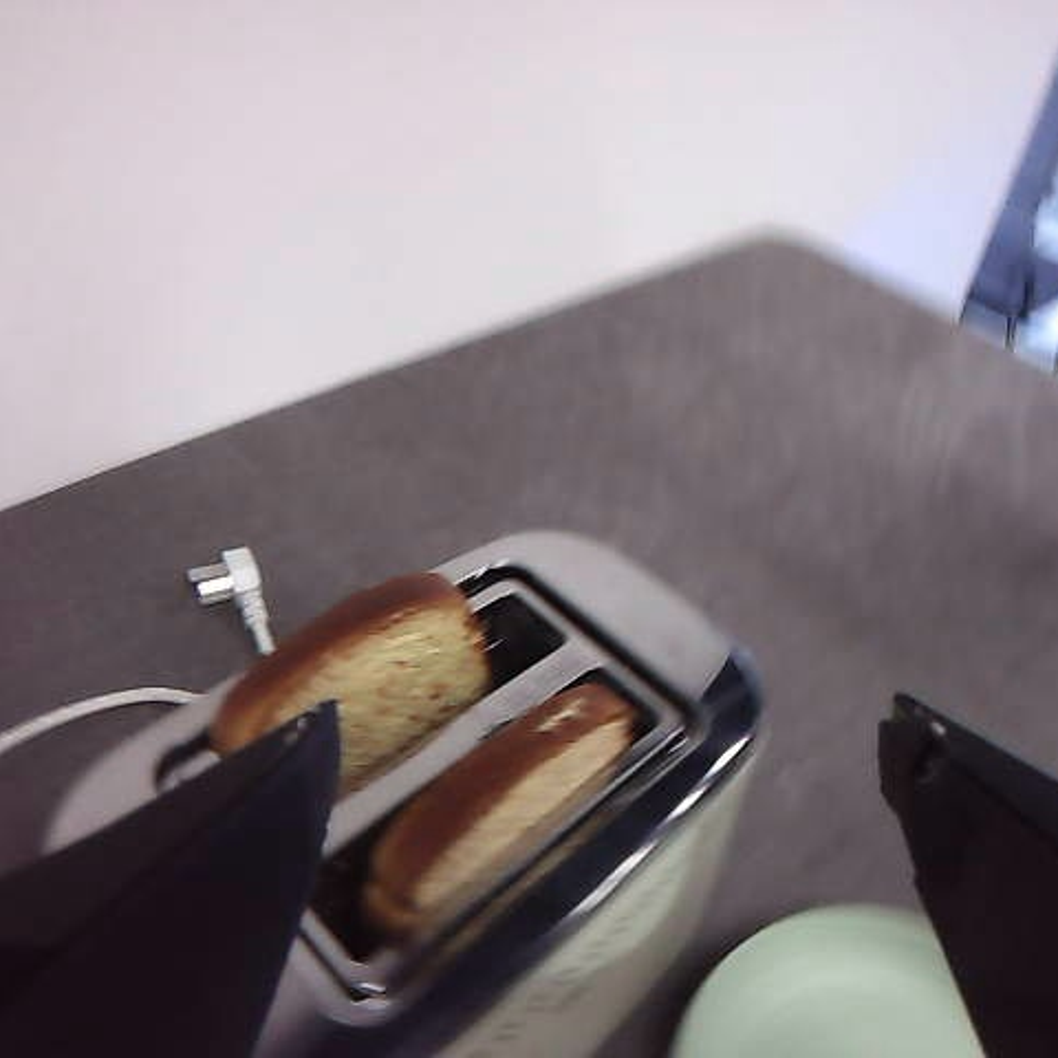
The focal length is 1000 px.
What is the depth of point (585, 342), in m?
0.928
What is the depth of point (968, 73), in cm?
129.6
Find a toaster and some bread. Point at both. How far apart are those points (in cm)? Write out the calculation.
Toaster: at (536, 968), depth ~ 31.6 cm
Bread: at (488, 810), depth ~ 33.1 cm
Gap across the image ~ 4.9 cm
Depth gap = 33.1 - 31.6 = 1.5 cm
Distance = sqrt(gap across the image**2 + depth gap**2) = sqrt(4.9**2 + 1.5**2) = 5.1 cm
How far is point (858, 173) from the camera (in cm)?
124.4
